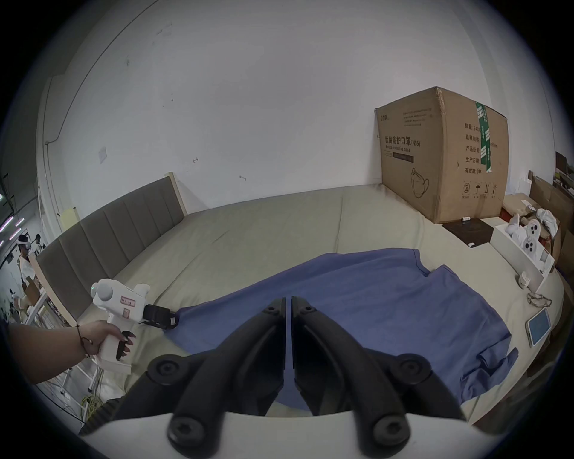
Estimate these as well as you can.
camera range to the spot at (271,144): 979 millimeters
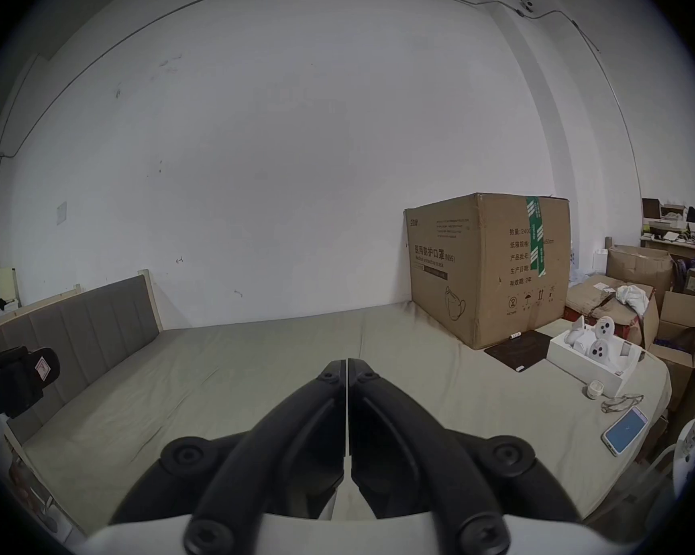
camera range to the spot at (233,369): 682 millimeters
